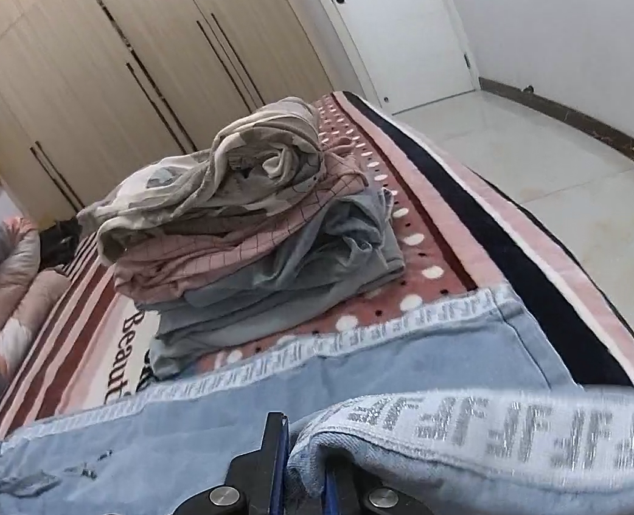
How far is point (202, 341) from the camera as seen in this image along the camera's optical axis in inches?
14.29

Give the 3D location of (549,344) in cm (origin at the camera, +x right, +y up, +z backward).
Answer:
(15.4, -4.9, -20.8)

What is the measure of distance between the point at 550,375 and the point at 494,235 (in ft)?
0.573

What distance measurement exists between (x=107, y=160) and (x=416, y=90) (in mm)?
2058

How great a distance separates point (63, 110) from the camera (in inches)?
66.61

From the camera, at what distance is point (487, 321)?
0.793ft

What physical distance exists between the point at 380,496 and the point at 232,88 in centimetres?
205.7

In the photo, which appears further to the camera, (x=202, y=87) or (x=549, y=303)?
(x=202, y=87)

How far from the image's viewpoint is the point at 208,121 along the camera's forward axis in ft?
6.250

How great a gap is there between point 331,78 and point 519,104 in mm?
1189

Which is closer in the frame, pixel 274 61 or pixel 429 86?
pixel 274 61

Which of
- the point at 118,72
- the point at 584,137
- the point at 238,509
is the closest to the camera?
the point at 238,509

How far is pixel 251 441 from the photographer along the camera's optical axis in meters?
0.244

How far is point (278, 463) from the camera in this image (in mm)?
82

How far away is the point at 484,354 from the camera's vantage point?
0.730 ft

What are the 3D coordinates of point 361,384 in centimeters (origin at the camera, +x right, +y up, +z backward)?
(3.1, -8.6, -24.5)

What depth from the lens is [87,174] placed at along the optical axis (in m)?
1.924

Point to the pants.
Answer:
(543, 450)
